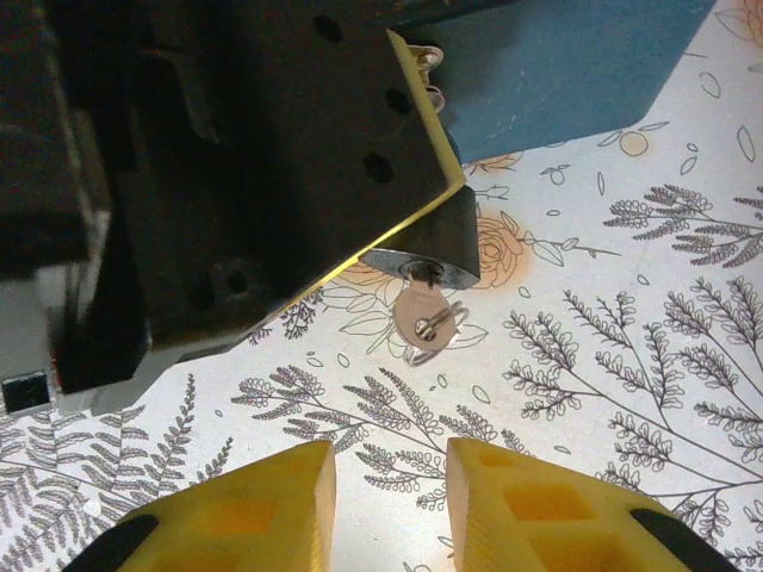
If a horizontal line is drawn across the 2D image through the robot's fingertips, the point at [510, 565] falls below it.
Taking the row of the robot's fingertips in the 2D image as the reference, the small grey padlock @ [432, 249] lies above it.
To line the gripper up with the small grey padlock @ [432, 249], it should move 0.4 inches right and 1.3 inches up.
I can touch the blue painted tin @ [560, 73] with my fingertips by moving 1.8 inches right, 2.8 inches up and 2.6 inches forward.
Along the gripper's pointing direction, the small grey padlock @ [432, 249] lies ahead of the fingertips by 1.2 inches.
